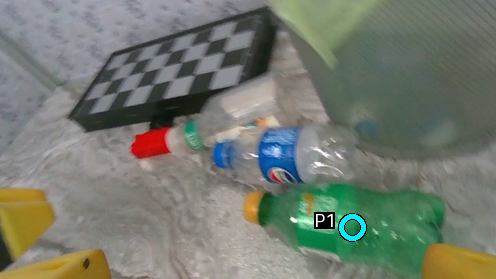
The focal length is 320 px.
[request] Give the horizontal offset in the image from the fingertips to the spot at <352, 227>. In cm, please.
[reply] 6.3 cm to the right.
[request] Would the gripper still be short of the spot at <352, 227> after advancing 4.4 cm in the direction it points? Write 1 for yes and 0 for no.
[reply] 1
